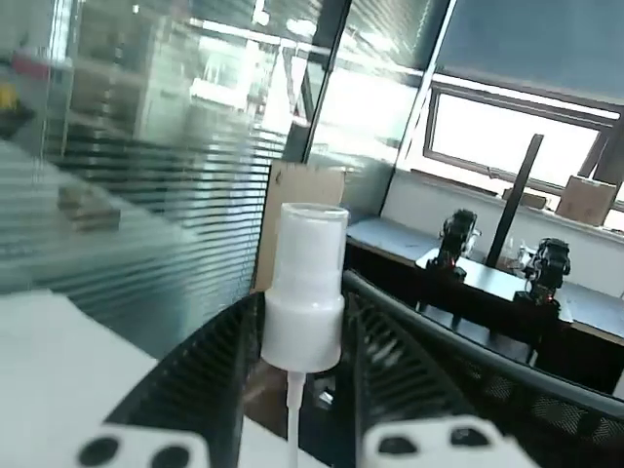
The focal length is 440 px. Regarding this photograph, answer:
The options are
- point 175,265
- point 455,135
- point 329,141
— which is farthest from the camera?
point 455,135

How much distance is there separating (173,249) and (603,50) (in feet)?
6.14

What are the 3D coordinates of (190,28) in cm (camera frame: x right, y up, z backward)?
(-23.0, 39.5, -88.0)

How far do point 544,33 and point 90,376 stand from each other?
2.11m

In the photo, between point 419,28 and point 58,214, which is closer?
point 58,214

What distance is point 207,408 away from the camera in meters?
0.08

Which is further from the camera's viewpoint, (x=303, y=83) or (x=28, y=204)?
(x=303, y=83)

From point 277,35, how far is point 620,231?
156.8cm

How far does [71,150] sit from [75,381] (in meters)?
0.39

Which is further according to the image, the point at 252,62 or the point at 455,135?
the point at 455,135

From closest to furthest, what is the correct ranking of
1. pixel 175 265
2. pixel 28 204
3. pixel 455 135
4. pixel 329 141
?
pixel 28 204
pixel 175 265
pixel 329 141
pixel 455 135

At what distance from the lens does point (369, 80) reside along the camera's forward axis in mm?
1594

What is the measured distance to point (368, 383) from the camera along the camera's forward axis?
0.300 ft

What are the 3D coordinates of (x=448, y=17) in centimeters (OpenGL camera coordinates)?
(66.3, 99.1, -208.7)

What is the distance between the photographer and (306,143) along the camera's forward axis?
4.474ft

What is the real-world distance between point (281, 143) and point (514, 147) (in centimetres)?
114.0

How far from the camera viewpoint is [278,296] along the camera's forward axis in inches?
5.00

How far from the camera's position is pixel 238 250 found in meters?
1.22

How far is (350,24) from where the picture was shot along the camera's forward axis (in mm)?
1371

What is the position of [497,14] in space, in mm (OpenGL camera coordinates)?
(848, 950, -1971)

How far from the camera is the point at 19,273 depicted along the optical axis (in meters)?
0.74

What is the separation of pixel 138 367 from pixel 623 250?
1.88 metres

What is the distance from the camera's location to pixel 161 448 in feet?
0.24
